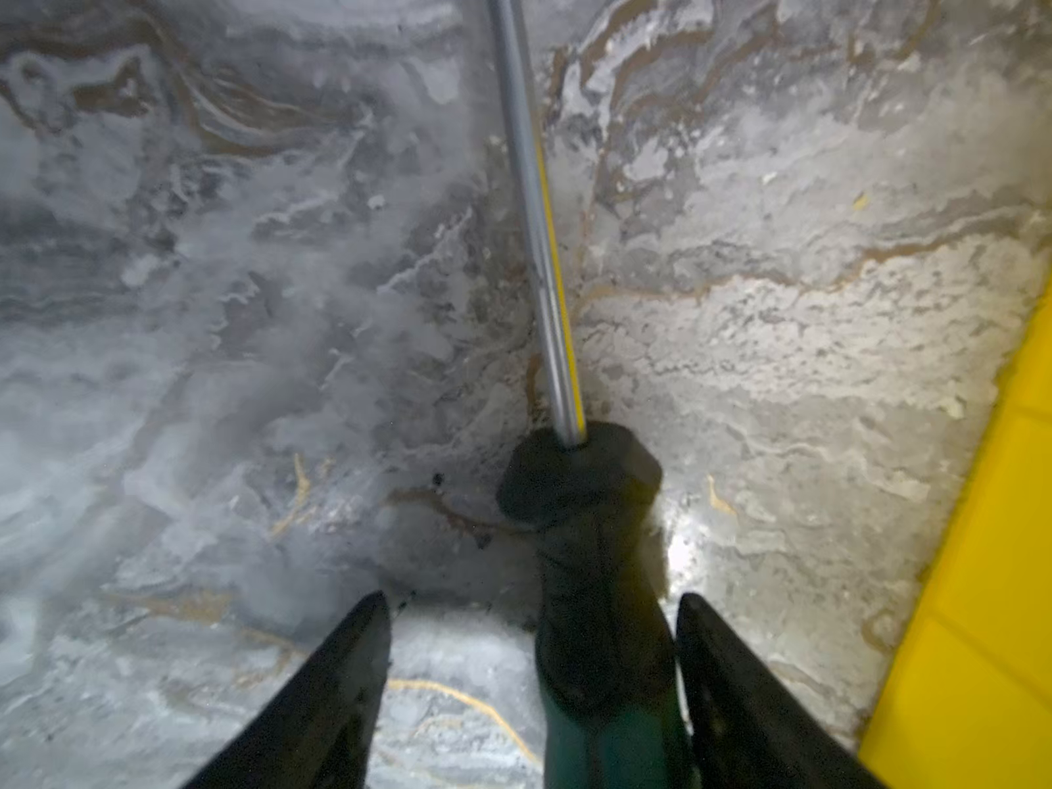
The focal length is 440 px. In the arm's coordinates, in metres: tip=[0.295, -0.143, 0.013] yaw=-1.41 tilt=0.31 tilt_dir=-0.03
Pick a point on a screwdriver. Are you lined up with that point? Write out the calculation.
Screwdriver: at (601, 732)
Where the gripper would land: (535, 631)
Offset right in the image ~ 0.009 m
Offset up in the image ~ 0.001 m
Image right, in the arm's axes = (cos(yaw), sin(yaw)) = (cos(-1.41), sin(-1.41)) = (0.160, -0.987)
Image up, in the arm's axes = (-sin(yaw), cos(yaw)) = (0.987, 0.160)
Move = offset right * image right + offset up * image up = 0.009 * (0.160, -0.987) + 0.001 * (0.987, 0.160) = (0.002, -0.009) m
Target = tip + move = (0.295, -0.143) + (0.002, -0.009) = (0.297, -0.152) m
Length of the move = sqrt(0.002**2 + (-0.009)**2) = 0.009 m
Lined up (within 0.02 m)? 0.009 < 0.02, so yes
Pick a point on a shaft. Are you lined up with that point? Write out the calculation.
Shaft: at (561, 417)
Where the gripper would land: (535, 631)
Offset right in the image ~ 0.004 m
Offset up in the image ~ 0.045 m
Image right, in the arm's axes = (cos(yaw), sin(yaw)) = (cos(-1.41), sin(-1.41)) = (0.160, -0.987)
Image up, in the arm's axes = (-sin(yaw), cos(yaw)) = (0.987, 0.160)
Move = offset right * image right + offset up * image up = 0.004 * (0.160, -0.987) + 0.045 * (0.987, 0.160) = (0.045, 0.003) m
Target = tip + move = (0.295, -0.143) + (0.045, 0.003) = (0.340, -0.140) m
Length of the move = sqrt(0.045**2 + 0.003**2) = 0.045 m
Lined up (within 0.02 m)? 0.045 >= 0.02, so no
